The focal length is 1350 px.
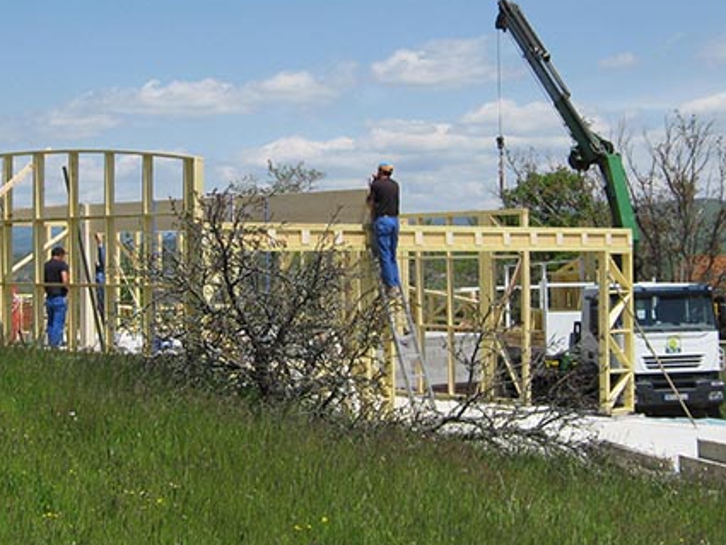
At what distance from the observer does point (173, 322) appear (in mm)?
15195

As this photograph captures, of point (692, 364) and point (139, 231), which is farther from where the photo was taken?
point (692, 364)

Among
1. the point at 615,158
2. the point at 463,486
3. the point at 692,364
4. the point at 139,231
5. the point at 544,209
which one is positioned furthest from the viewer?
the point at 544,209

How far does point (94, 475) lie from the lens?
31.9 feet

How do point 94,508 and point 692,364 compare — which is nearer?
point 94,508

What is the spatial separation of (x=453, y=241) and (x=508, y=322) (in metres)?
6.18

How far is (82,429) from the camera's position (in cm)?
1124

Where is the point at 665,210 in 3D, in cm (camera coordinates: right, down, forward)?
(1130, -233, 5203)

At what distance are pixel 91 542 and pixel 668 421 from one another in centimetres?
1582

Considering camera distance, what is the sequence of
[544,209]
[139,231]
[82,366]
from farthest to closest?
[544,209], [139,231], [82,366]

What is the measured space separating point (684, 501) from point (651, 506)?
628 mm

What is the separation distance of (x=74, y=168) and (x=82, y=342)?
278cm

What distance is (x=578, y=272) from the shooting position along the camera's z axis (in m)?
29.9

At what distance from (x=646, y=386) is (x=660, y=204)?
2810 cm

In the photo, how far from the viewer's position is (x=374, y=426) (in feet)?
45.8

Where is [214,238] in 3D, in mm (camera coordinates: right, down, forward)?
(-1650, -378, 14980)

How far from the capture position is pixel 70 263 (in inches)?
780

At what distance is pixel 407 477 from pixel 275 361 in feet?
12.9

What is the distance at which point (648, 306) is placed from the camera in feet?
83.9

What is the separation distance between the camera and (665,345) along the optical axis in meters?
25.4

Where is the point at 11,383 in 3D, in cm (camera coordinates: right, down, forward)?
(-329, 104, 1249)

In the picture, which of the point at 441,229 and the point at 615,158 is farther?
the point at 615,158

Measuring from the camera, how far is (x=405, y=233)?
2091 cm
